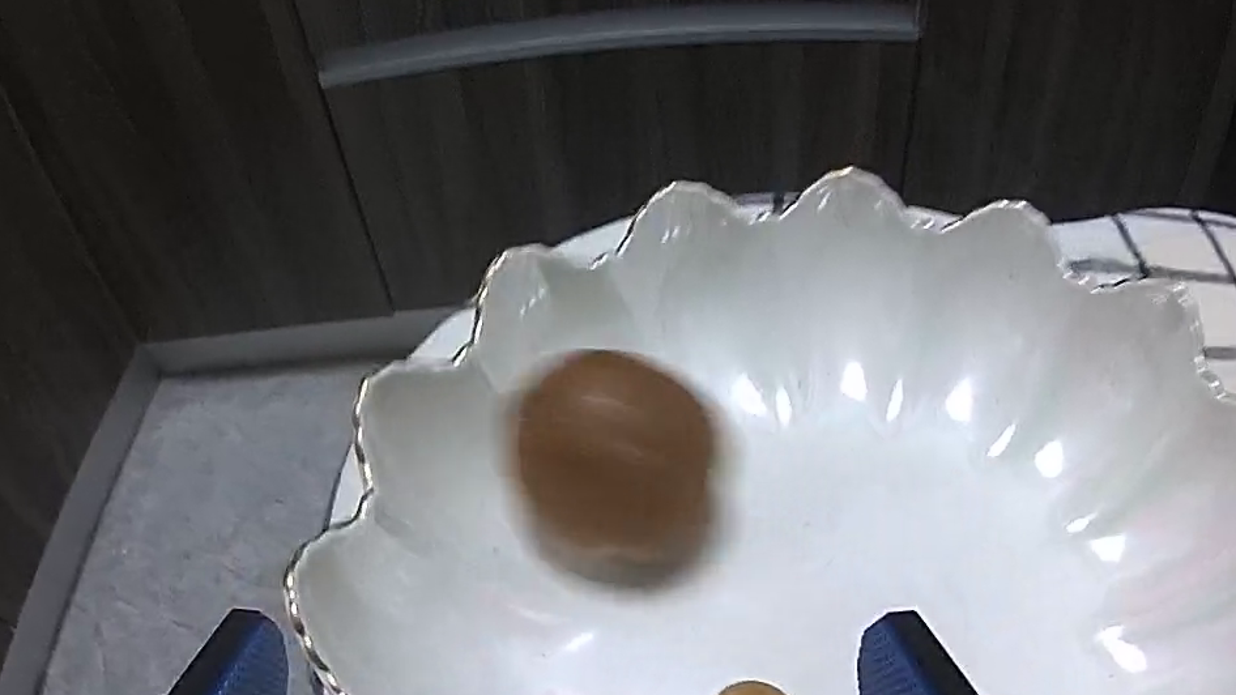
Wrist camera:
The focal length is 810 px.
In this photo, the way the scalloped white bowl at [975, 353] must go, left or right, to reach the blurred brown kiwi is left.
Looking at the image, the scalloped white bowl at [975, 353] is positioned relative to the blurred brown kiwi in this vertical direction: up.
